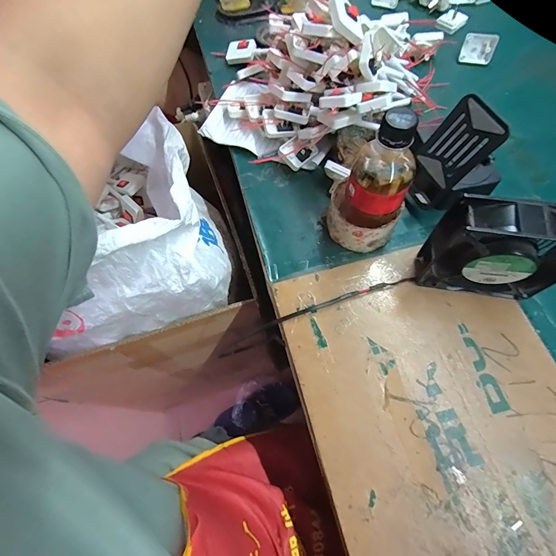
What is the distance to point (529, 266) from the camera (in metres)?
0.307

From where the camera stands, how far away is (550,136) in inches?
18.42

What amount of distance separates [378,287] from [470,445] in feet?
0.580

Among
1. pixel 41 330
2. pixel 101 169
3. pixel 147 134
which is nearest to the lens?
pixel 41 330

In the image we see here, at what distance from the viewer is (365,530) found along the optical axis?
0.953 ft

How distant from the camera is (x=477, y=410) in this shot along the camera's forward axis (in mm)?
327

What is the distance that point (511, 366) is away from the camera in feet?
1.119

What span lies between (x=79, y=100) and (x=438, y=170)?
1.176ft

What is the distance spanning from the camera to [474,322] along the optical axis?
361 millimetres

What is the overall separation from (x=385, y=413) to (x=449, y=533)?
0.105m

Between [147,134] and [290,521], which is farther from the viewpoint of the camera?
[147,134]

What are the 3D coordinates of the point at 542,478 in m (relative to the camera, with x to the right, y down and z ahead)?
(0.241, 0.182, 0.300)

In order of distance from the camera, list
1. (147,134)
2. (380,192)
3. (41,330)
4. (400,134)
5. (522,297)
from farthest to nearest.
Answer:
(147,134) → (522,297) → (380,192) → (400,134) → (41,330)

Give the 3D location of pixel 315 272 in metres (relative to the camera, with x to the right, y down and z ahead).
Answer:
(0.045, -0.007, 0.399)

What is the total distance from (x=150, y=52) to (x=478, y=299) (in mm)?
396

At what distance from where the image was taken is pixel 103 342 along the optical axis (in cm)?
45.4

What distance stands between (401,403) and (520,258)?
6.95 inches

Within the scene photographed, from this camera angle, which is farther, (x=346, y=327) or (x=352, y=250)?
(x=352, y=250)

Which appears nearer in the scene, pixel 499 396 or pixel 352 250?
pixel 499 396

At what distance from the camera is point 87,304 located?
13.78 inches

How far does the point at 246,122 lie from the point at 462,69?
0.368 m

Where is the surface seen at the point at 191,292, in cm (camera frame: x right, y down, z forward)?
(-9.8, 1.6, 37.5)

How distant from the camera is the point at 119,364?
0.505 meters
